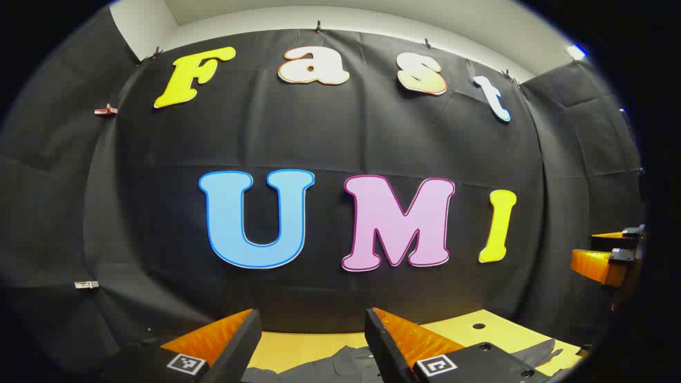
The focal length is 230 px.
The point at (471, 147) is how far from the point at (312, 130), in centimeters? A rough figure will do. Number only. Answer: 57
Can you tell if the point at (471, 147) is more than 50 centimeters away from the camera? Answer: Yes
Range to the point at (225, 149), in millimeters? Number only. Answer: 570
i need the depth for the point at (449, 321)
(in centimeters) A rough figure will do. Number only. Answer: 65
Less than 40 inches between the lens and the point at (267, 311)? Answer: Yes
